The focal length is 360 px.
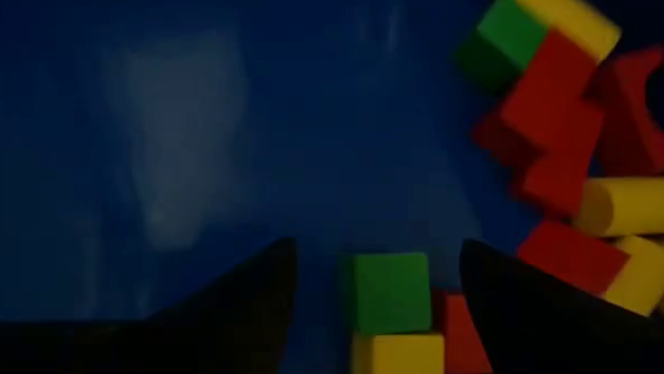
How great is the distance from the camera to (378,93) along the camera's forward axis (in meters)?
0.176

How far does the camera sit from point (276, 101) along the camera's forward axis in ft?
0.544

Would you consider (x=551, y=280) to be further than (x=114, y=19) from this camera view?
No

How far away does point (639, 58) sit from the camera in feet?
0.552

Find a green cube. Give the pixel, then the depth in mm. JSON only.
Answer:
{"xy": [391, 291], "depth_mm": 124}

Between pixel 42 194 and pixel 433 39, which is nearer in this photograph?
pixel 42 194

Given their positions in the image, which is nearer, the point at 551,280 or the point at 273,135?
the point at 551,280

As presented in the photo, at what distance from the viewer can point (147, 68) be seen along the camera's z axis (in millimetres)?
157

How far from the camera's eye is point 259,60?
0.549 feet

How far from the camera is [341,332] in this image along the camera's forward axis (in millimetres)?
153

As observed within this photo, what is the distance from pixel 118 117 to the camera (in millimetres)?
151

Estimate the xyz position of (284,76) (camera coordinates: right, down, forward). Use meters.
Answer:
(-0.022, -0.052, 0.169)

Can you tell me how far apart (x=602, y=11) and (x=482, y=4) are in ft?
0.229

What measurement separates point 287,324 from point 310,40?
0.434ft

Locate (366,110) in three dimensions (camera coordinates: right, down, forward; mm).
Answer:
(17, -37, 173)

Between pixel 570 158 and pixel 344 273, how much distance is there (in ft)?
0.385

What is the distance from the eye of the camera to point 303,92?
169 millimetres

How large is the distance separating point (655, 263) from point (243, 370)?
0.177 m
